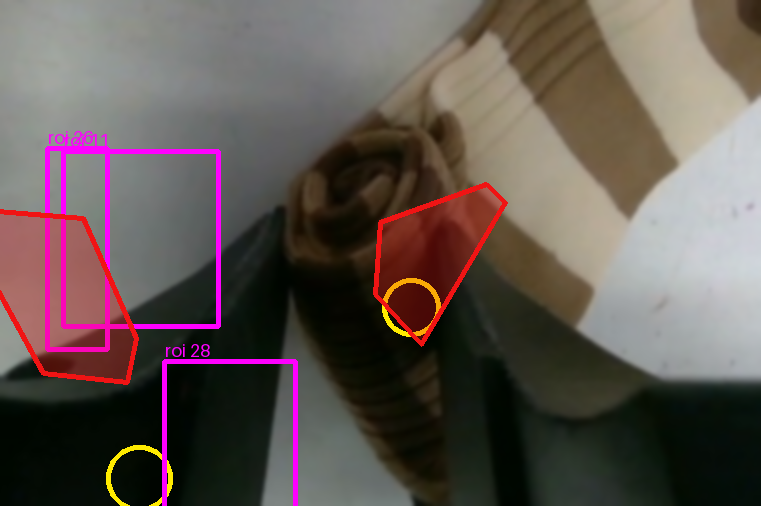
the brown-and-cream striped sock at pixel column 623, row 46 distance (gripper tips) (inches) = 3.2
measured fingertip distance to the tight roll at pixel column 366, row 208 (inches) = 0.7
